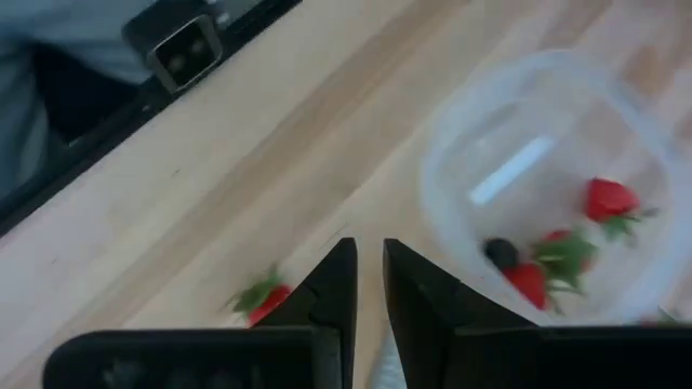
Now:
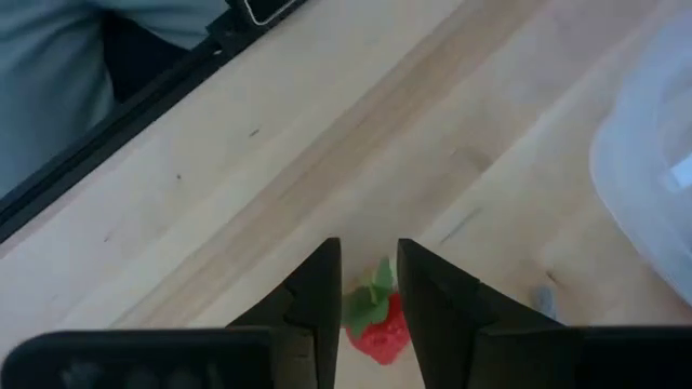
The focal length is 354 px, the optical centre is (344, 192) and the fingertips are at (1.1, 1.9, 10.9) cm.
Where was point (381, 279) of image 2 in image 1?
[269, 277]
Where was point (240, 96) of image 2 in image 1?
[164, 143]
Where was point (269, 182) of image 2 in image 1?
[187, 211]
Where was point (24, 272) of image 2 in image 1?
out of view
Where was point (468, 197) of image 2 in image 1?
[339, 215]
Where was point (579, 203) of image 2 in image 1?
[414, 218]
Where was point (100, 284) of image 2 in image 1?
[44, 302]
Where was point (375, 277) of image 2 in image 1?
[267, 276]
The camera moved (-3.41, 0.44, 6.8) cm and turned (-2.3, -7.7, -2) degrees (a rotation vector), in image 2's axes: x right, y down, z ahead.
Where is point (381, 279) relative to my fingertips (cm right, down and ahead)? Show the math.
Same point in image 1: (269, 277)
Lens distortion: small
Without the rotation = (269, 277) rotated by (2.3, 7.7, 2) degrees = (315, 259)
Parallax in x = 315 - 381 = -66 px
Pixels from centre = 315 - 344 = -29 px
Depth = (focal length * move right - pixels from centre * move ahead) / parallax = (354 * (-3.41) - (-29) * 6.8) / (-66) = (-1207.14 - (-197.2)) / (-66) = -1009.94 / (-66) = 15.3 cm
Right of the camera = (x - centre x) * depth / focal length = (381 - 344) * 15.3 / 354 = 1.6 cm
Down from the camera = (y - centre y) * depth / focal length = (279 - 192) * 15.3 / 354 = 3.8 cm
From the fingertips = (right, down, depth) - fingertips = (1.6, 3.8, 15.3) - (1.1, 1.9, 10.9) = (0.5, 1.9, 4.4) cm
Would the fingertips close on that exact spot? no
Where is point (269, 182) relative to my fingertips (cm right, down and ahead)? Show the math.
Same point in image 1: (187, 211)
Lens distortion: small
Without the rotation = (187, 211) rotated by (2.3, 7.7, 2) degrees = (241, 192)
Parallax in x = 241 - 269 = -28 px
Pixels from centre = 241 - 344 = -103 px
Depth = (focal length * move right - pixels from centre * move ahead) / parallax = (354 * (-3.41) - (-103) * 6.8) / (-28) = (-1207.14 - (-700.4)) / (-28) = -506.74 / (-28) = 18.1 cm
Right of the camera = (x - centre x) * depth / focal length = (269 - 344) * 18.1 / 354 = -3.8 cm
Down from the camera = (y - centre y) * depth / focal length = (182 - 192) * 18.1 / 354 = -0.5 cm
From the fingertips = (right, down, depth) - fingertips = (-3.8, -0.5, 18.1) - (1.1, 1.9, 10.9) = (-4.9, -2.4, 7.2) cm
Would the fingertips close on that exact spot? no
